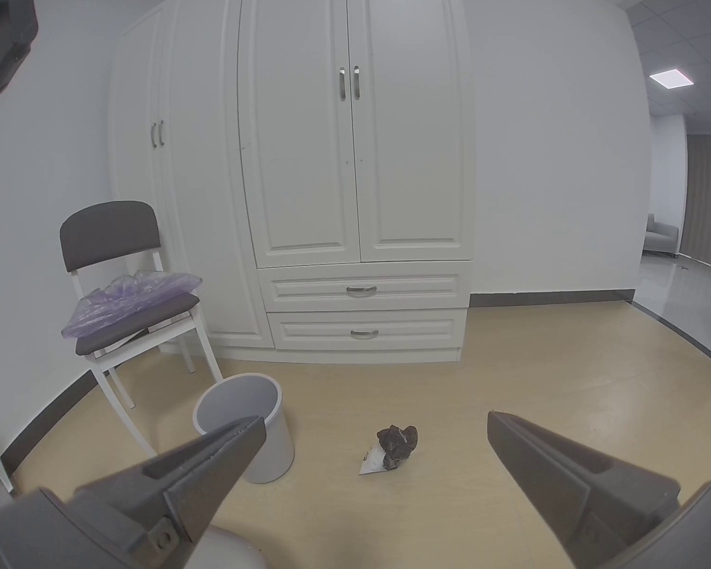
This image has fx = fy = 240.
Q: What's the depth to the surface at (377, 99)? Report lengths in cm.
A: Approximately 66.4 centimeters.
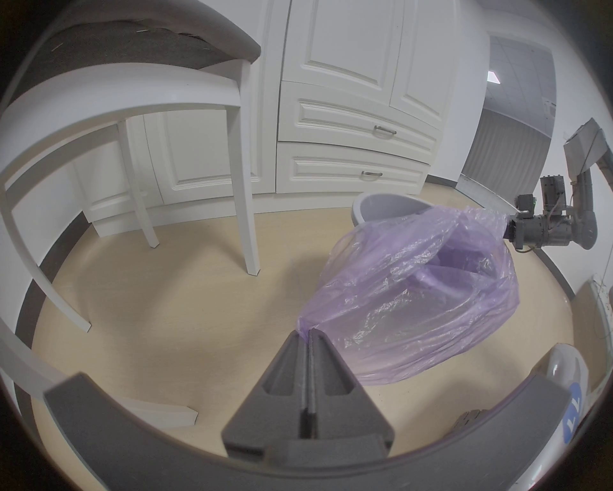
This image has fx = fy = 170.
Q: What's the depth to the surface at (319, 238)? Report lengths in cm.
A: Approximately 53.6 centimeters.
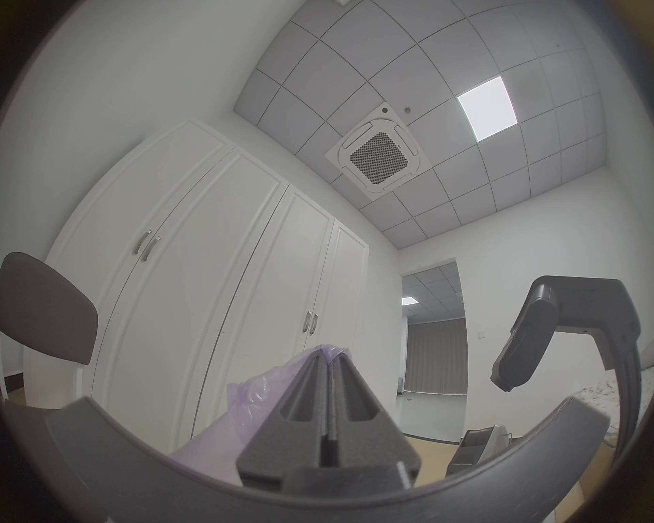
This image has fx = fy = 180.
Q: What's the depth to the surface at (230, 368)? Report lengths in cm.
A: Approximately 56.6 centimeters.
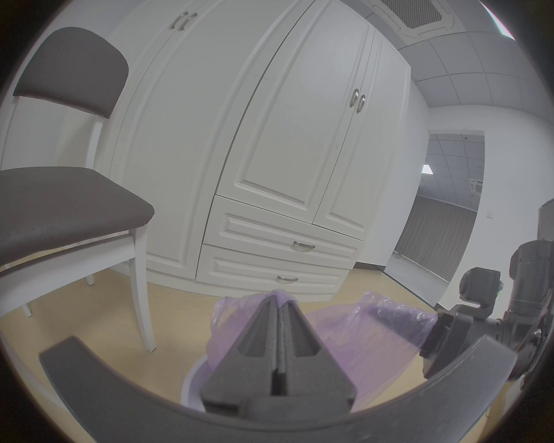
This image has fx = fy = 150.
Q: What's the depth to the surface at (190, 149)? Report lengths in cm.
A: Approximately 40.1 centimeters.
